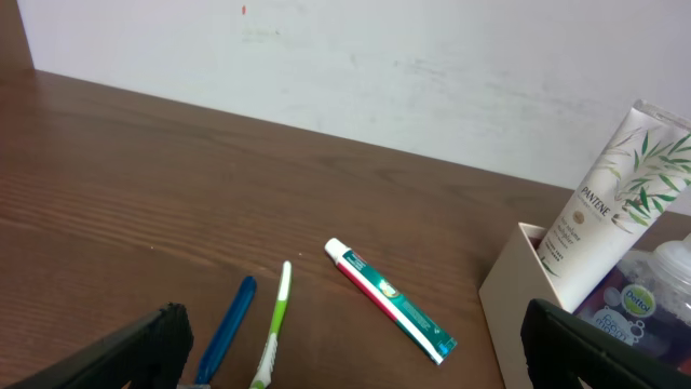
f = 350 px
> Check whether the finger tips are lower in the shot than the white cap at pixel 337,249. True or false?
True.
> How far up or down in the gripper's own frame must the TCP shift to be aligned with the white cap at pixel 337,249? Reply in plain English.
The TCP, moving up or down in the gripper frame to center on the white cap at pixel 337,249, needs to go 12.4 cm down.
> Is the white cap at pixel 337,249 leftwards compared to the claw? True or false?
True.
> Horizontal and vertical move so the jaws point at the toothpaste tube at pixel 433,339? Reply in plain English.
Shift 7.0 cm to the right and 15.9 cm down.
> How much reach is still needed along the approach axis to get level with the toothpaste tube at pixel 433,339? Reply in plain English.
Around 13.4 cm to go.
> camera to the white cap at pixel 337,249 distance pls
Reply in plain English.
It's about 34.0 cm away.
